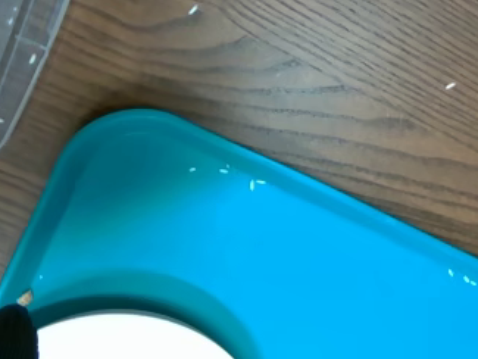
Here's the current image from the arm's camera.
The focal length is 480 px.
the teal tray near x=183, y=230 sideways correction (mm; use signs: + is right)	-49
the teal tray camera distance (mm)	286
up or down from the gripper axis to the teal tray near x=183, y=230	down
